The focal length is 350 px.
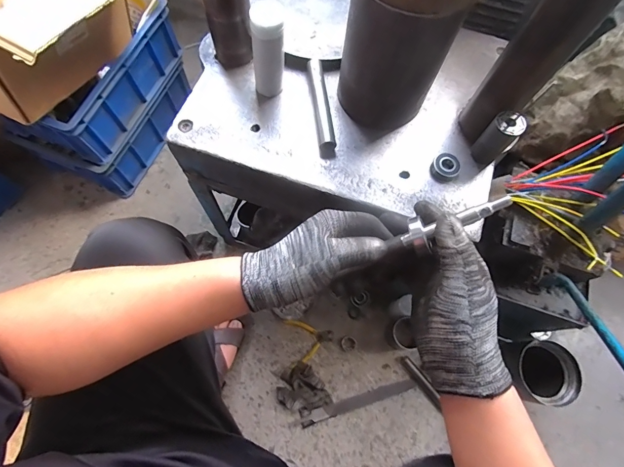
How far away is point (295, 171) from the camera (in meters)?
0.49

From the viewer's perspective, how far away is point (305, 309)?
2.641 ft

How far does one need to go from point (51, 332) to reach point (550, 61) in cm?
55.7

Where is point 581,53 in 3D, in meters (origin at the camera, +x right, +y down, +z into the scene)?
(0.449, -0.300, 0.574)

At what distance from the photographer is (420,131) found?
20.28 inches

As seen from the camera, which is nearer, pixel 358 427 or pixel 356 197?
pixel 356 197

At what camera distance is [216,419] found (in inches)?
17.94

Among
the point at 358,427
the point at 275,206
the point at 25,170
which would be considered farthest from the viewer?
the point at 25,170

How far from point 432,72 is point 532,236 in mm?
315

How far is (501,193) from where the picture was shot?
55.9cm

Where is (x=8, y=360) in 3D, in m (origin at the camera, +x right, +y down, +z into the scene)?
(-0.253, 0.106, 0.291)

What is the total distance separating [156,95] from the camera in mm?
882

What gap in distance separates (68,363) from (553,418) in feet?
3.17

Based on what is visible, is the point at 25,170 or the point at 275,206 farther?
the point at 25,170

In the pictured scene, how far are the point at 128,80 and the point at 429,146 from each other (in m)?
0.69

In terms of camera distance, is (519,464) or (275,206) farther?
(275,206)

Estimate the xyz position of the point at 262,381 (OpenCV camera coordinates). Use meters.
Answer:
(-0.113, 0.336, 0.796)

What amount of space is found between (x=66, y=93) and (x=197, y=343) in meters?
0.60

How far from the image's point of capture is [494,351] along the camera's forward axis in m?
0.28

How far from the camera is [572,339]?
876 millimetres

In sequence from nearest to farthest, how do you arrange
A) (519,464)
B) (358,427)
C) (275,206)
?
(519,464), (275,206), (358,427)

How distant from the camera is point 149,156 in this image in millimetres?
945

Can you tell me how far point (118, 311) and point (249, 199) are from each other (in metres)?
0.31
